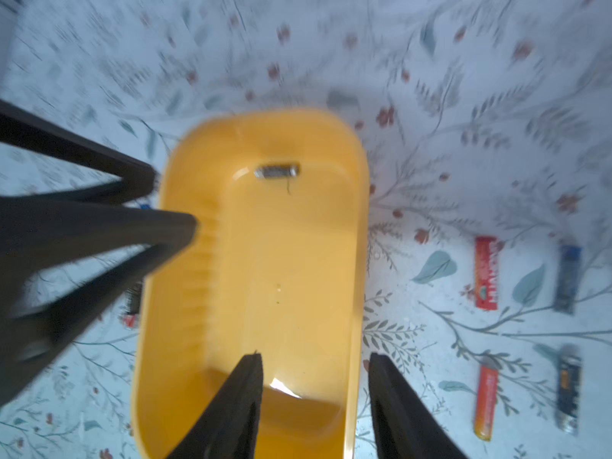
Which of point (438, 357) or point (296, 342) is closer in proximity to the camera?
point (438, 357)

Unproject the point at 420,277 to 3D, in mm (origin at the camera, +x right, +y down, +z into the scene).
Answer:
(91, 35, 201)

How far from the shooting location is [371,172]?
223mm

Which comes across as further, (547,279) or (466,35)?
(466,35)

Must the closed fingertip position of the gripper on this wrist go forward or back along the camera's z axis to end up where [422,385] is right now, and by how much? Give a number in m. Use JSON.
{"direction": "forward", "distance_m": 0.098}

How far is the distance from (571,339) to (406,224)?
0.417 ft

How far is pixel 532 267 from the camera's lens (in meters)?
0.18

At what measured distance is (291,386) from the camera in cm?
22.4

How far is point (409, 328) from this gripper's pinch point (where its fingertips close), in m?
0.13

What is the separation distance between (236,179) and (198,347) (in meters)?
0.15

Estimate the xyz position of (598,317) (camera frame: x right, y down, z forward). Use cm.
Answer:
(19.3, 5.4, 16.4)

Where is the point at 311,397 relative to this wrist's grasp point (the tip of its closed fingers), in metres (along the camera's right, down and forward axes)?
(0.001, 0.083, 0.122)

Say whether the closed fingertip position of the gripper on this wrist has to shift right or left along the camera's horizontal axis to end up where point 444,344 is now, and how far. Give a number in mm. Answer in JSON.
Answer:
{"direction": "right", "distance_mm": 101}

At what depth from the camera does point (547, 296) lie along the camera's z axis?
0.17 meters

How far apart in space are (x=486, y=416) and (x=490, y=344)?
0.143ft

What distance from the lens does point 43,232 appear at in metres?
0.07

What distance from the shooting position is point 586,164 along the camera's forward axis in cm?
17.3

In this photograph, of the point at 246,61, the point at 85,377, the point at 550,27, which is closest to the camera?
the point at 550,27

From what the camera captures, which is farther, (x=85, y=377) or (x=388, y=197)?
(x=85, y=377)

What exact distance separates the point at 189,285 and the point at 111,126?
0.26 m

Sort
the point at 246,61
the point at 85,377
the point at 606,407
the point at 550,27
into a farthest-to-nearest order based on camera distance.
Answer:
the point at 85,377
the point at 246,61
the point at 550,27
the point at 606,407

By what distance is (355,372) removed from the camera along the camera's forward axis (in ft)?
0.50

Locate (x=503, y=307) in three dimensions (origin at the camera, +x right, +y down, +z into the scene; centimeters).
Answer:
(14.3, 5.2, 18.1)

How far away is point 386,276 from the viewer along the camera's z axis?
20.9 cm

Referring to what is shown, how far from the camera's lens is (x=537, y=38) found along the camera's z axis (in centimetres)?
19.2

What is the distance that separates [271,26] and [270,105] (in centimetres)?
8.9

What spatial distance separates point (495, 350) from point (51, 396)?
476 mm
